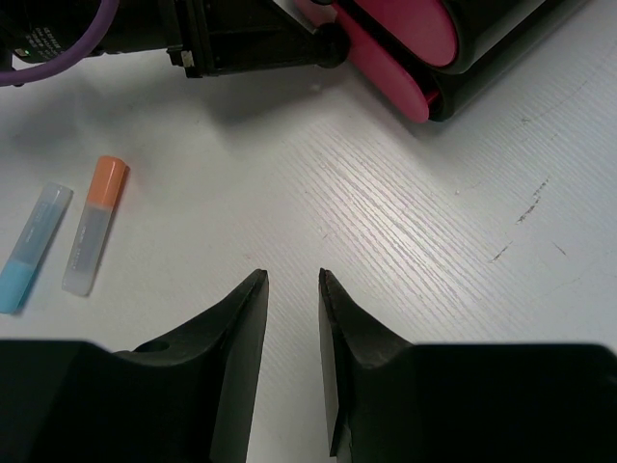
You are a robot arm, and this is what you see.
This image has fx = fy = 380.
- how far left or right do the fingers have to go to be in line with the orange marker located at (x=106, y=185)
Give it in mm.
= 164 to the left
- how far left or right do the fingers have to go to be in line with the blue marker located at (x=15, y=277)
Give it in mm.
= 242 to the left
- Quick one: depth of the orange marker located at (x=106, y=185), in mm? Leave out the unit.
= 314
- distance from camera to the blue marker located at (x=15, y=277), in mm? Leave out the unit.
= 316
